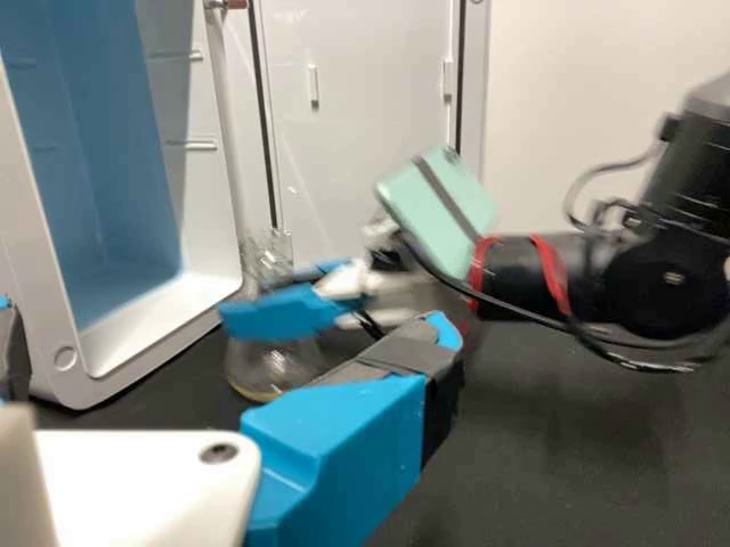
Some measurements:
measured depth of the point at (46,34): 0.557 m
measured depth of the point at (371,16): 0.524 m
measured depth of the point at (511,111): 0.672 m
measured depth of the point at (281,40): 0.529 m
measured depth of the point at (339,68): 0.541 m
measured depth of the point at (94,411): 0.431 m
